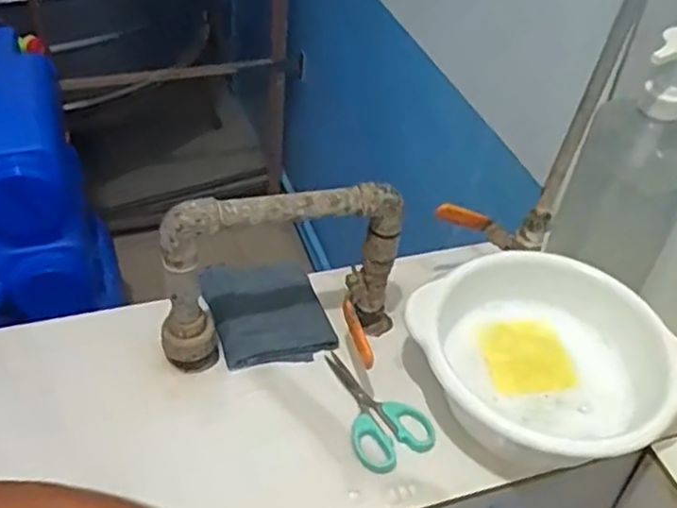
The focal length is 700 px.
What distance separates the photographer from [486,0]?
1.644m

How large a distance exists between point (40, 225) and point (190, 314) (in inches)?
25.18

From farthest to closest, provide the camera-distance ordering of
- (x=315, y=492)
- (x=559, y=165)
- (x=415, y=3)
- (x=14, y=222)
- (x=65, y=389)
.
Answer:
(x=415, y=3) → (x=14, y=222) → (x=65, y=389) → (x=559, y=165) → (x=315, y=492)

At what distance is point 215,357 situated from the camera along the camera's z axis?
620 millimetres

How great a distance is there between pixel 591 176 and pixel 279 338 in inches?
12.35

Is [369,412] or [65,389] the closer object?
[369,412]

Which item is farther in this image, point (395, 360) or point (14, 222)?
point (14, 222)

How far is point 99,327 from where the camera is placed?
661mm

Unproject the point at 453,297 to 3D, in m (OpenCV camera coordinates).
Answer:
(0.107, 0.041, 0.653)

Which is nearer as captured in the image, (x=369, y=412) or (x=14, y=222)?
(x=369, y=412)

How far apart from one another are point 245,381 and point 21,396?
23.7 cm

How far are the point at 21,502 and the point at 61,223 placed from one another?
86.9 cm

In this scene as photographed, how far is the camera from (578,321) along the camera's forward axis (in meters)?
0.631

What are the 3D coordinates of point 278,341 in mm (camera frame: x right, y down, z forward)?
(-53, 77, 623)

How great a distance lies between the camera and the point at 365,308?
0.642m

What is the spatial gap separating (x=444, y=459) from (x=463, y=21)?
1.263 meters

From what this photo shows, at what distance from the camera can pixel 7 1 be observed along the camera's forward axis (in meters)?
1.568

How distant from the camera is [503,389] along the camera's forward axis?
1.944 feet

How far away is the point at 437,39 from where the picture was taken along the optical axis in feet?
5.223

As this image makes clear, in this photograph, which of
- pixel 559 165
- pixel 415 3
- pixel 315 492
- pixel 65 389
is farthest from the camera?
pixel 415 3

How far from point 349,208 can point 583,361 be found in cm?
24.8

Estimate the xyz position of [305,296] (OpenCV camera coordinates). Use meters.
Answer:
(-0.031, 0.040, 0.667)

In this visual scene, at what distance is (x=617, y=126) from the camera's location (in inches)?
23.70
